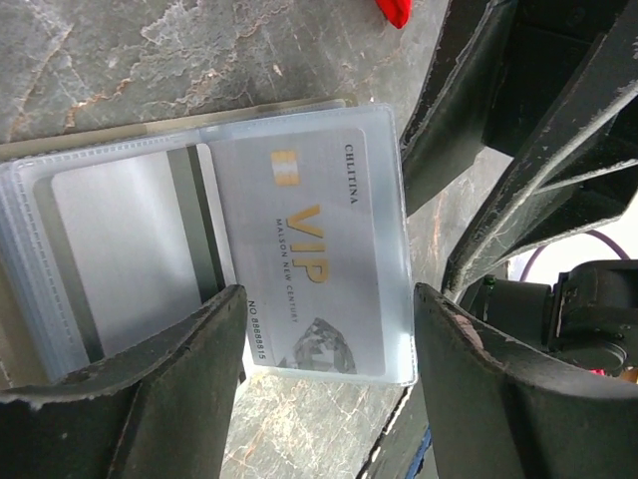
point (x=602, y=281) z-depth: 0.350 metres
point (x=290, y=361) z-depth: 0.154 metres
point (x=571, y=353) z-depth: 0.344 metres
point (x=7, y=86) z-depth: 0.103 metres
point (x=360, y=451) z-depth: 0.253 metres
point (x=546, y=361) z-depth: 0.081 metres
